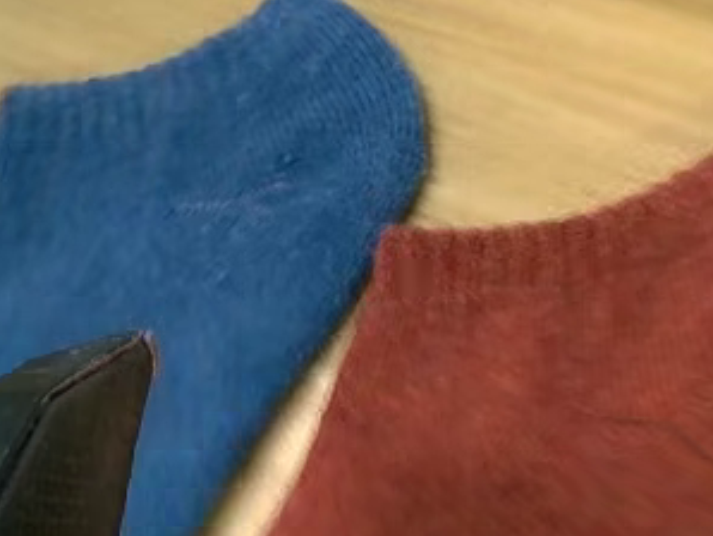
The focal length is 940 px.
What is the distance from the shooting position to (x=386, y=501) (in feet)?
0.50

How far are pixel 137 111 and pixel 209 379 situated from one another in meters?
0.06

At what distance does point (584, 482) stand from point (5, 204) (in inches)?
5.36

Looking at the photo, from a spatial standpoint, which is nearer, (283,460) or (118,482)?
(118,482)

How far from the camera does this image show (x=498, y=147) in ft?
0.57

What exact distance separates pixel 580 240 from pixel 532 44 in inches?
1.82

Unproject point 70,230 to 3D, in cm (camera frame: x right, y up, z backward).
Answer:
(-6.0, 0.8, -20.0)

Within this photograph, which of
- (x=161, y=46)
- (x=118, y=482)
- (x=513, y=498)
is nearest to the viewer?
(x=118, y=482)

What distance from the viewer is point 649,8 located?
173mm

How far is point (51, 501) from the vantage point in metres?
0.08

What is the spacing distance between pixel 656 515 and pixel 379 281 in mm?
59

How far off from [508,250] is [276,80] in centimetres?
6.4

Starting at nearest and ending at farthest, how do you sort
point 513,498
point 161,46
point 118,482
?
point 118,482, point 513,498, point 161,46

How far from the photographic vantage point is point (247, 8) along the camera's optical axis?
205 mm

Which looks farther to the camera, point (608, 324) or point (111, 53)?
point (111, 53)

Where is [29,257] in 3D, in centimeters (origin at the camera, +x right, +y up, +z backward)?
(-6.9, 0.2, -20.2)

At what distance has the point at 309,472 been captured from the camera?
6.17 inches

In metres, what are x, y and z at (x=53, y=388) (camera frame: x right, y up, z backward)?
(-0.025, -0.010, -0.080)

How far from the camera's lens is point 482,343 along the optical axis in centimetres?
15.5

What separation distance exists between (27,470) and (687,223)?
113mm

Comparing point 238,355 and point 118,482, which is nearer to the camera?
point 118,482

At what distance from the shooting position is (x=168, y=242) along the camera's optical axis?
190 millimetres

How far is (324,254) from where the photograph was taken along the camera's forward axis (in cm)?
17.2
